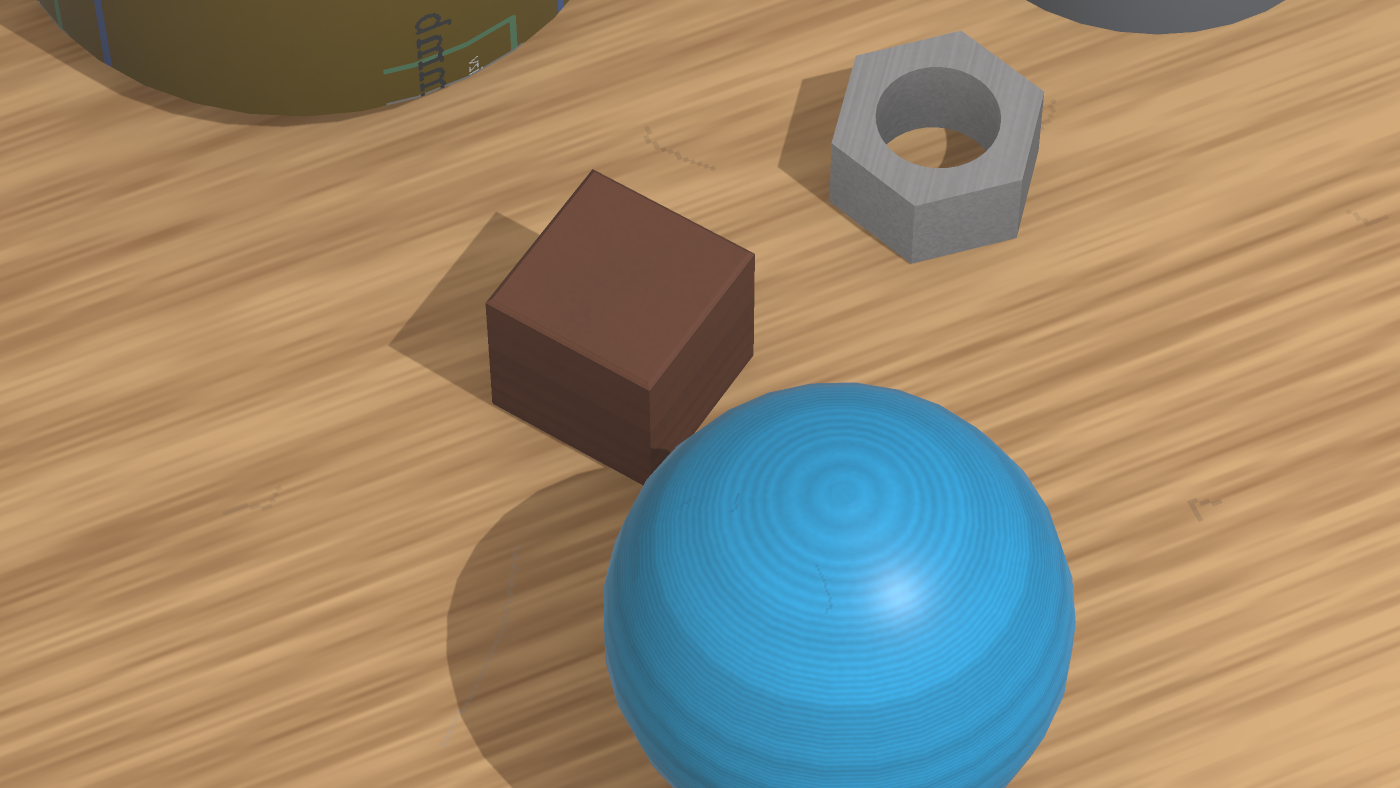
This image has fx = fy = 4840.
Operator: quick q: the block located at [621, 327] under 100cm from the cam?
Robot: Yes
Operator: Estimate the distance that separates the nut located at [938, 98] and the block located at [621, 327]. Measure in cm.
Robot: 6.7
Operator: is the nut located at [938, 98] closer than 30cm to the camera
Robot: No
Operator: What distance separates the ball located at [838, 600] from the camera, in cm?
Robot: 55.4
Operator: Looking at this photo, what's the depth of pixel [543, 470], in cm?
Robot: 62.7
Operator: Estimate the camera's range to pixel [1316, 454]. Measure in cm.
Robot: 62.8
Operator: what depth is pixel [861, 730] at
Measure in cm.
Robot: 55.6
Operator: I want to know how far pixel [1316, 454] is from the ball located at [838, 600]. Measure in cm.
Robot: 10.0
